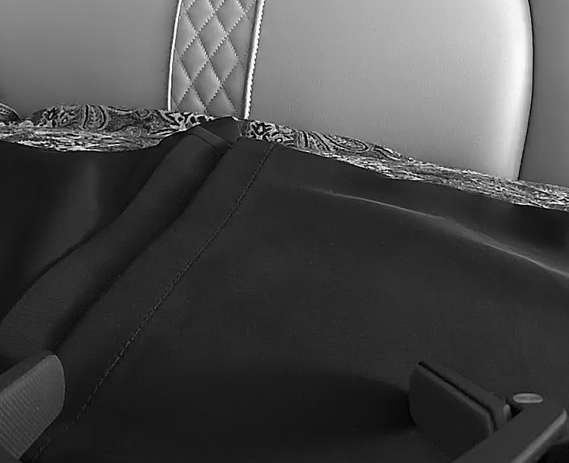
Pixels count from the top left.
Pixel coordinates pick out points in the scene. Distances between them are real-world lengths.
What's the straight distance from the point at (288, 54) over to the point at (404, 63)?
~11.7 cm.

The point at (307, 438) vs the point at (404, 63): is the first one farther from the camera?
No.

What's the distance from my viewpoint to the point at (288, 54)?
~53.4 cm.

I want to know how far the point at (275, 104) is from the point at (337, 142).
~7.5 cm.

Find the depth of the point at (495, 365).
~16.5 cm.

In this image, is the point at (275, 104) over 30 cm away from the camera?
Yes.

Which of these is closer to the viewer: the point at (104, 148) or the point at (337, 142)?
The point at (104, 148).

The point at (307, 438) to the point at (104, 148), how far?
~31.5 cm.

